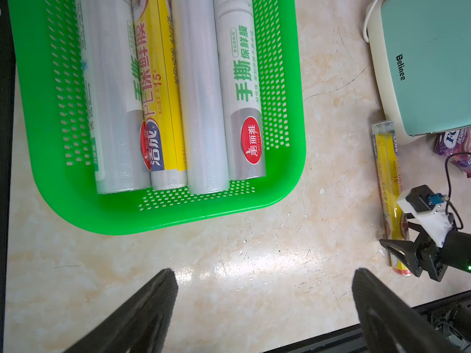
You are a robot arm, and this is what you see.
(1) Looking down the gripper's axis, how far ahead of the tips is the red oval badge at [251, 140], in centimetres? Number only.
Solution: 16.0
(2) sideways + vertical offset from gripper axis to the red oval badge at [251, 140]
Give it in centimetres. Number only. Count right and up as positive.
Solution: [-1.2, +1.2]
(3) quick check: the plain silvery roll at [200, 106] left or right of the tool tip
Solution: left
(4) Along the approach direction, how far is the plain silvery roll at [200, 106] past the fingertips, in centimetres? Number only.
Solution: 16.5
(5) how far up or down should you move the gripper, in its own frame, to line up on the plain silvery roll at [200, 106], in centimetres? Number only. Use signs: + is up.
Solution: +4.7
